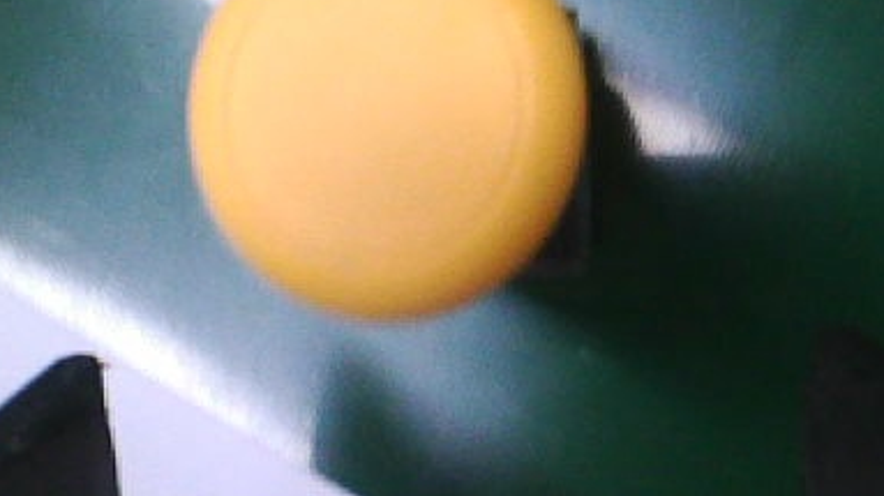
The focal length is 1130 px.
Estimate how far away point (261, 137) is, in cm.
11.6
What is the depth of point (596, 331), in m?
0.171
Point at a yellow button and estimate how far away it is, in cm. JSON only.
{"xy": [391, 100], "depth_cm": 11.4}
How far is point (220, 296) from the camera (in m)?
0.182
